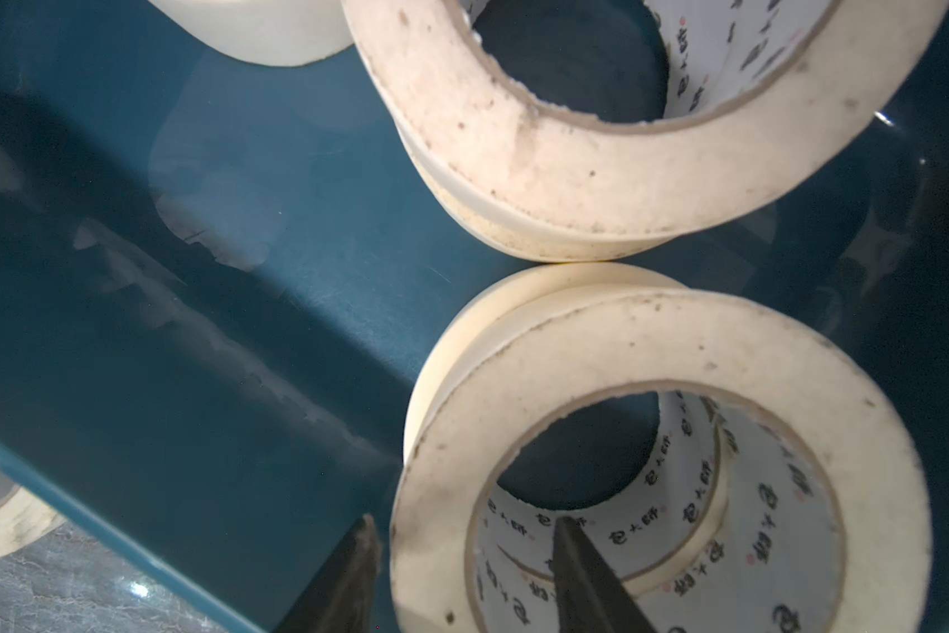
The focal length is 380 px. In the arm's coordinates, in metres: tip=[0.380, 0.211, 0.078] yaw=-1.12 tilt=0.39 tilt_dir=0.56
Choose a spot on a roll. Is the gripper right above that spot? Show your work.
Roll: at (761, 537)
Where the gripper would land: (460, 540)
Error right in the picture ~ 0.079 m
Error up in the picture ~ -0.002 m
Picture right, in the arm's axes = (cos(yaw), sin(yaw)) = (cos(-1.12), sin(-1.12)) = (0.436, -0.900)
Picture up, in the arm's axes = (-sin(yaw), cos(yaw)) = (0.900, 0.436)
Move = error right * picture right + error up * picture up = 0.079 * (0.436, -0.900) + (-0.002) * (0.900, 0.436) = (0.033, -0.072) m
New position = tip + move = (0.380, 0.211) + (0.033, -0.072) = (0.413, 0.139) m
Distance to move = sqrt(0.033**2 + (-0.072)**2) = 0.079 m
Lined up (within 0.02 m)? 0.079 >= 0.02, so no
